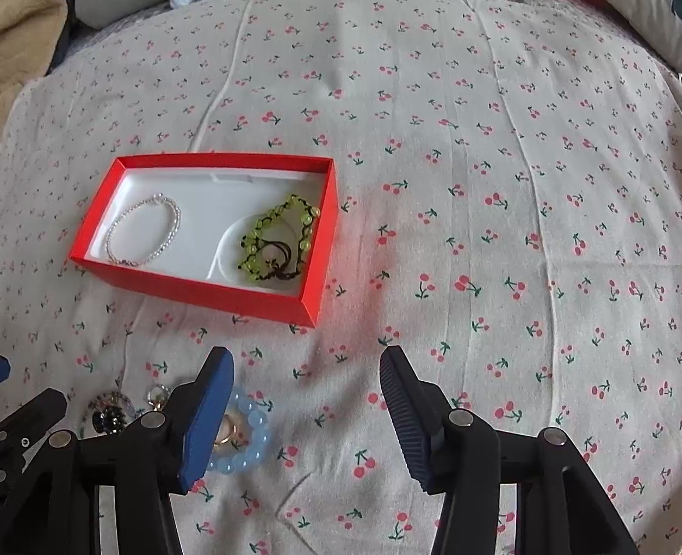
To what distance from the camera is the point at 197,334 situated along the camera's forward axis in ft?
0.703

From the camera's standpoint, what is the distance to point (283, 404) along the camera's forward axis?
0.642 ft

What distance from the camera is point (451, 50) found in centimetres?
29.4

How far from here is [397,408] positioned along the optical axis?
0.099 m

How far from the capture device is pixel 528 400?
17.8cm

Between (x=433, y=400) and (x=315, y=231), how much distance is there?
116 mm

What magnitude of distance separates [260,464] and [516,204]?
0.259m

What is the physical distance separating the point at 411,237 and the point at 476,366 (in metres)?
0.098

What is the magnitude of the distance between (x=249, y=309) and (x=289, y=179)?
88mm

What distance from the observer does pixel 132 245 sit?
208 mm

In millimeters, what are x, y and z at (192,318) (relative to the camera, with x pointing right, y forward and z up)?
(-105, 220, -30)

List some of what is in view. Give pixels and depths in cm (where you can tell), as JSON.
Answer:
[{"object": "pale blue bead bracelet", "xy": [254, 435]}, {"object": "silver bead bracelet", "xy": [143, 230]}, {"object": "red box", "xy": [205, 293], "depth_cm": 19.0}, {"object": "green bead bracelet", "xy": [277, 239]}]

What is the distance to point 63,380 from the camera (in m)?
0.203

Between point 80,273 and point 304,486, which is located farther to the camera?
point 80,273

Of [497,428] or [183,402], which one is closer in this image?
[183,402]

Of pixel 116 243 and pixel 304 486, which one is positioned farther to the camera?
pixel 116 243

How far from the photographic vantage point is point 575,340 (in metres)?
0.188

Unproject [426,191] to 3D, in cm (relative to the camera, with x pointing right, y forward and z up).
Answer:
(6.6, 24.5, 6.5)
